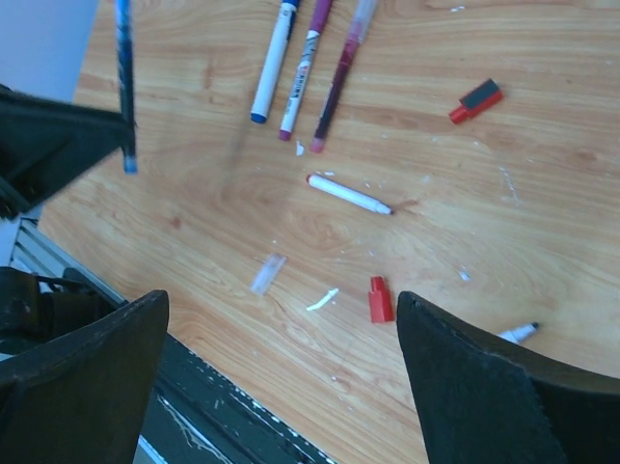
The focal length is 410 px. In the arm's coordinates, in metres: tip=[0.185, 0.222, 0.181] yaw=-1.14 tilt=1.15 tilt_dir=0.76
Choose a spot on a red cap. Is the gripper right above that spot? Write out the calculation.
Red cap: pixel (379, 299)
Spot straight below the gripper: (416, 309)
Gap right in the picture: about -0.022 m
Gap up in the picture: about 0.007 m
Picture right, in the arm's axes = (cos(yaw), sin(yaw)) = (cos(-1.14), sin(-1.14)) = (0.418, -0.909)
Picture up, in the arm's axes = (-sin(yaw), cos(yaw)) = (0.909, 0.418)
Move = gap right * picture right + gap up * picture up = -0.022 * (0.418, -0.909) + 0.007 * (0.909, 0.418) = (-0.003, 0.023) m
Target = tip + move = (0.185, 0.222) + (-0.003, 0.023) = (0.182, 0.245) m
Distance to move = sqrt((-0.003)^2 + 0.023^2) = 0.023 m
Lined up (within 0.02 m)? 0.023 >= 0.02, so no
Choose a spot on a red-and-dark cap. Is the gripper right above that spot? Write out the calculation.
Red-and-dark cap: pixel (475, 101)
Spot straight below the gripper: (416, 309)
Gap right in the picture: about 0.053 m
Gap up in the picture: about 0.136 m
Picture right, in the arm's axes = (cos(yaw), sin(yaw)) = (cos(-1.14), sin(-1.14)) = (0.418, -0.909)
Picture up, in the arm's axes = (-sin(yaw), cos(yaw)) = (0.909, 0.418)
Move = gap right * picture right + gap up * picture up = 0.053 * (0.418, -0.909) + 0.136 * (0.909, 0.418) = (0.146, 0.009) m
Target = tip + move = (0.185, 0.222) + (0.146, 0.009) = (0.331, 0.231) m
Distance to move = sqrt(0.146^2 + 0.009^2) = 0.146 m
Lined up (within 0.02 m)? 0.146 >= 0.02, so no
